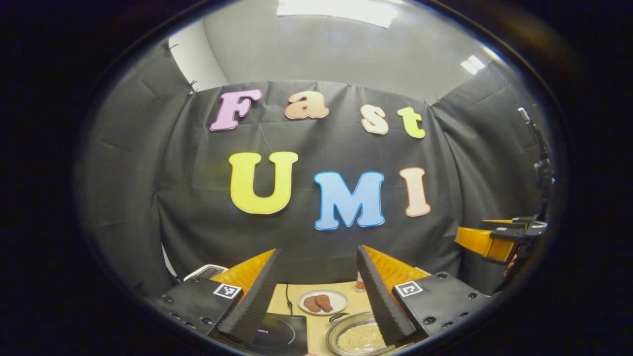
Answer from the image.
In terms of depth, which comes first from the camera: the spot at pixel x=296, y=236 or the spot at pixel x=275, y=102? the spot at pixel x=296, y=236
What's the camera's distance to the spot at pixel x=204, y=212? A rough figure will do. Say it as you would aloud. sixty-six centimetres
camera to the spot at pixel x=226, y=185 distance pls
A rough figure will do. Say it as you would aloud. seventy-one centimetres
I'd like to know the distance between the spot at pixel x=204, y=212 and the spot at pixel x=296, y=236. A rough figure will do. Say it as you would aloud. fifty centimetres
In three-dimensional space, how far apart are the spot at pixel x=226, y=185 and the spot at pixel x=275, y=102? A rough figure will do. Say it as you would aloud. sixty-six centimetres
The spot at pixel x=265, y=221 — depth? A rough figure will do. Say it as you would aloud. seventy-one centimetres
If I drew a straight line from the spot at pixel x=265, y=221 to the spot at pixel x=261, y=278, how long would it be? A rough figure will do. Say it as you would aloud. sixty-seven centimetres
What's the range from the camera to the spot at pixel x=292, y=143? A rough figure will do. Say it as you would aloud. eighty-two centimetres
